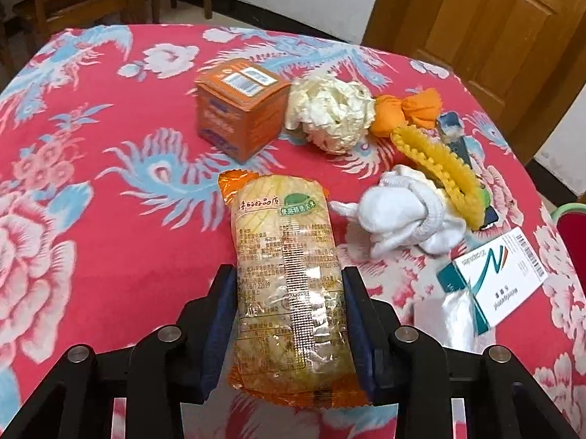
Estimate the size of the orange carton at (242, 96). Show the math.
Physical span ≈ 6.1 cm
Opposite edges: (216, 147), (259, 66)
Span in pixels = √((259 − 216)² + (147 − 66)²) = 92 px
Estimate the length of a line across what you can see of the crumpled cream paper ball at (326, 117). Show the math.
Physical span ≈ 4.9 cm
Opposite edges: (315, 146), (341, 80)
Span in pixels = √((341 − 315)² + (146 − 80)²) = 71 px
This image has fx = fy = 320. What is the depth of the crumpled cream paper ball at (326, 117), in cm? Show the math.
Depth = focal length × physical span ÷ span in pixels = 320 × 4.9 ÷ 71 = 22.1 cm
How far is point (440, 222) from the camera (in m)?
0.162
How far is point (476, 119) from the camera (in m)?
0.330
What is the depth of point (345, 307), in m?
0.104
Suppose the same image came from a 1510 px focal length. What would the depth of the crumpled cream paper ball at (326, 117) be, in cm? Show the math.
Depth = focal length × physical span ÷ span in pixels = 1510 × 4.9 ÷ 71 = 104.2 cm
